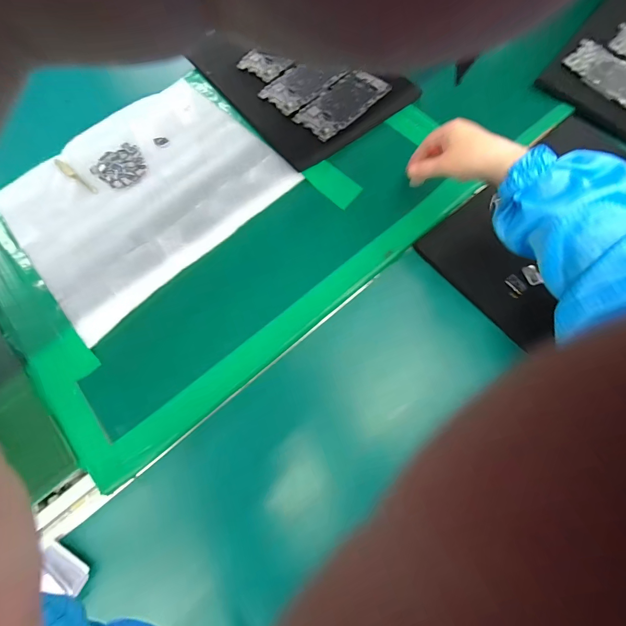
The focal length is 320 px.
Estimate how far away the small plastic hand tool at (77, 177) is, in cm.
48.1
